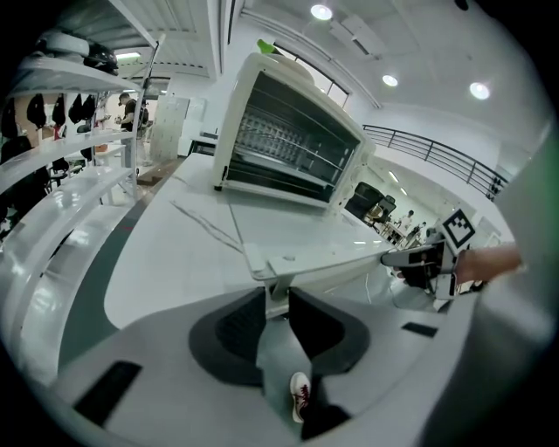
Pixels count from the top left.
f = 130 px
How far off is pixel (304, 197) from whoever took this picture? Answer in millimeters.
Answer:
about 340 millimeters
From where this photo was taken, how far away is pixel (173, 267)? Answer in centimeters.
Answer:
about 9.9 centimeters
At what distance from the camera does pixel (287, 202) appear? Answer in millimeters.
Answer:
about 347 millimeters
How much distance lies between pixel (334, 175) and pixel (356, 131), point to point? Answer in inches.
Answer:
about 5.7 inches
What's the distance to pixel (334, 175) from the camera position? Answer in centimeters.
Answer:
about 38.5 centimeters
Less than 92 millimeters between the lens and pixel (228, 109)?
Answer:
no
